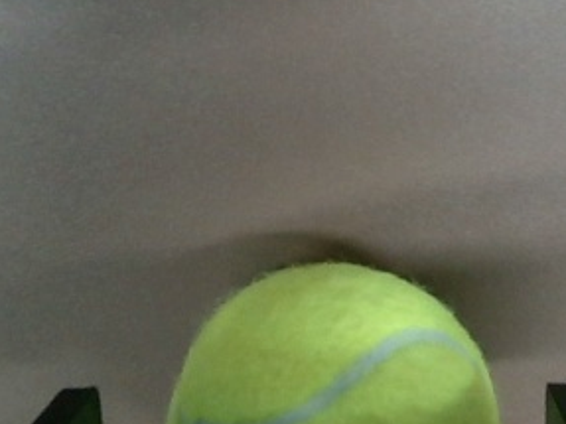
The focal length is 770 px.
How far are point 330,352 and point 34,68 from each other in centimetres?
8.8

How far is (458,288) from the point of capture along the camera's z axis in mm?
183

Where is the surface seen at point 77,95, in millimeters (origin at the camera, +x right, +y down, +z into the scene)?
(-44, -26, 170)

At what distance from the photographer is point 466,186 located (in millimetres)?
171

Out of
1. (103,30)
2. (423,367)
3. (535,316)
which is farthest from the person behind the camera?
(535,316)

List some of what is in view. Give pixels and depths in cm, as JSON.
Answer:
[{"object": "tennis ball", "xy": [332, 421], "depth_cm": 13.7}]

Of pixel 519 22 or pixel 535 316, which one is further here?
pixel 535 316

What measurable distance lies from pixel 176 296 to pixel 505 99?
91 mm

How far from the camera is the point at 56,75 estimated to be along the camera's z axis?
169 millimetres

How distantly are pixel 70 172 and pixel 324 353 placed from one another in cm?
7.5

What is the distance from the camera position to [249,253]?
184 mm

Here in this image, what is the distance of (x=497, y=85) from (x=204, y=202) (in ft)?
0.234

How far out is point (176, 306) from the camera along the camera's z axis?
0.629 feet

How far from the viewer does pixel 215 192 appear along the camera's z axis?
0.582 ft

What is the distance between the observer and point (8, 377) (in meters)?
0.205

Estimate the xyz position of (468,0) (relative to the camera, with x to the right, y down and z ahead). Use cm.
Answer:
(3.8, -4.4, 15.2)

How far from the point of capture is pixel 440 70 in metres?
0.159
